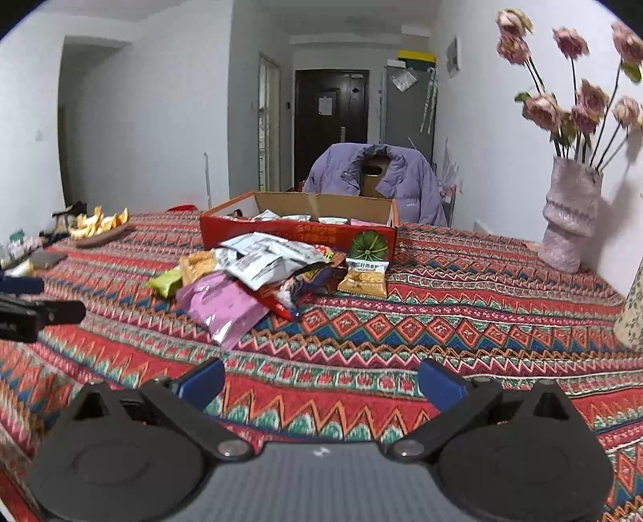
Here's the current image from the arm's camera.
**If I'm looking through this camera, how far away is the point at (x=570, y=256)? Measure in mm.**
463 mm

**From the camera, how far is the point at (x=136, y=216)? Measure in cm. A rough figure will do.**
77 cm

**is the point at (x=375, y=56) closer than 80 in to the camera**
nope

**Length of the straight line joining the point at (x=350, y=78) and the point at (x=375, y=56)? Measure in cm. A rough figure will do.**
55 cm

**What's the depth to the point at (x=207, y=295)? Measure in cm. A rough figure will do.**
30 cm

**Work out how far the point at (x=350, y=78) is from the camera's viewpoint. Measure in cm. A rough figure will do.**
376 cm

